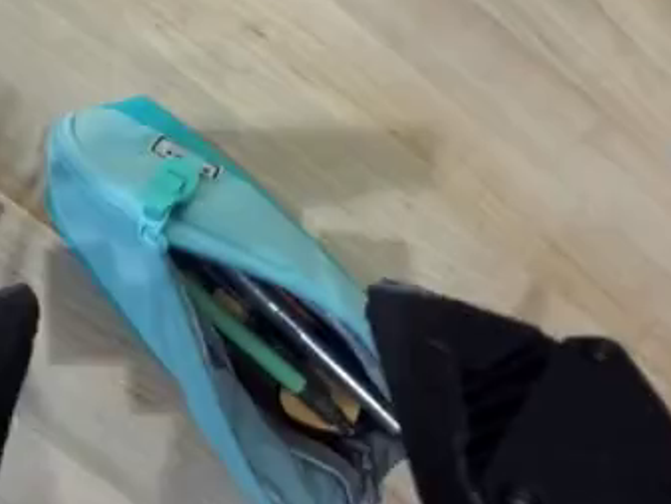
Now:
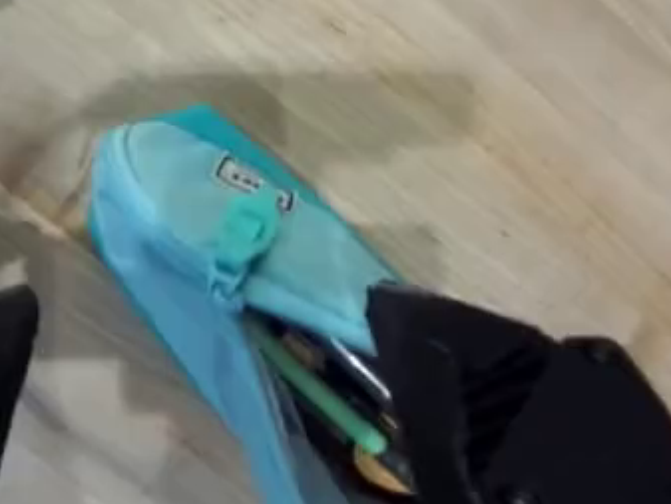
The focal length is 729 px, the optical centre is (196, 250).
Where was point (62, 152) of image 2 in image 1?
[24, 141]
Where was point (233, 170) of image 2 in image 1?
[167, 147]
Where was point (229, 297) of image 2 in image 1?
[155, 239]
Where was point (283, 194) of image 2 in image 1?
[210, 166]
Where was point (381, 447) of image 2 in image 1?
[301, 387]
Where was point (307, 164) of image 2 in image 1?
[236, 148]
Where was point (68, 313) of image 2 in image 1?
[30, 282]
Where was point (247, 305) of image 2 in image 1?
[171, 246]
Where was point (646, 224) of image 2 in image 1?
[530, 195]
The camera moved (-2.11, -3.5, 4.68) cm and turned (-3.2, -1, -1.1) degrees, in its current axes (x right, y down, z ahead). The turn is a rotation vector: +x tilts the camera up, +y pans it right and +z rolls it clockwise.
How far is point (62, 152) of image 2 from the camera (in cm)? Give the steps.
In image 1: (24, 141)
Lens distortion: small
With the camera's turn undone = (24, 141) rotated by (3.2, 1, 1.1) degrees = (38, 96)
Shift in y = 96 - 152 = -56 px
Pixels from centre = 96 - 250 = -154 px
Depth = (focal length * move down - pixels from centre * move ahead) / shift = (729 * (-3.5) - (-154) * 4.68) / (-56) = (-2551.5 - (-720.72)) / (-56) = -1830.78 / (-56) = 32.7 cm
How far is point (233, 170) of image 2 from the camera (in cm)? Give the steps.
In image 1: (167, 147)
Lens distortion: small
With the camera's turn undone = (167, 147) rotated by (3.2, 1, 1.1) degrees = (182, 105)
Shift in y = 105 - 170 = -65 px
Pixels from centre = 105 - 250 = -145 px
Depth = (focal length * move down - pixels from centre * move ahead) / shift = (729 * (-3.5) - (-145) * 4.68) / (-65) = (-2551.5 - (-678.6)) / (-65) = -1872.9 / (-65) = 28.8 cm
